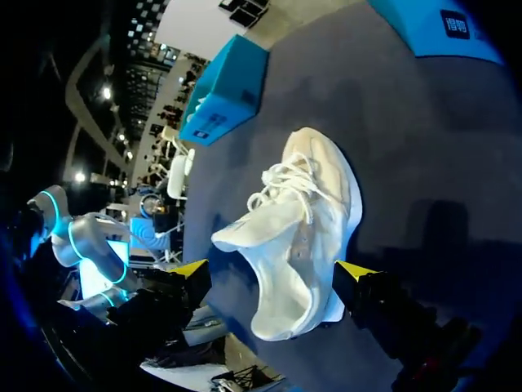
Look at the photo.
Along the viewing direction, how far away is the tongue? 5.3 inches
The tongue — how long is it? 3.4 inches
